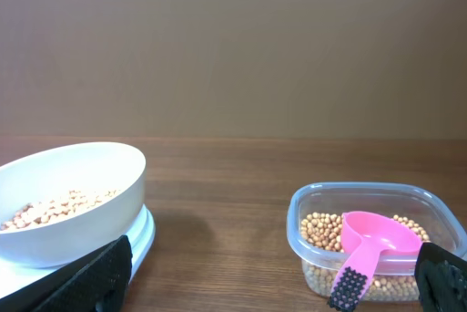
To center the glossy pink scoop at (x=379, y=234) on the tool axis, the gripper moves 11.0 centimeters to the right and 14.3 centimeters down.
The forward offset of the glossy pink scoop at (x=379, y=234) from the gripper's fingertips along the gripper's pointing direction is 17.5 centimeters.
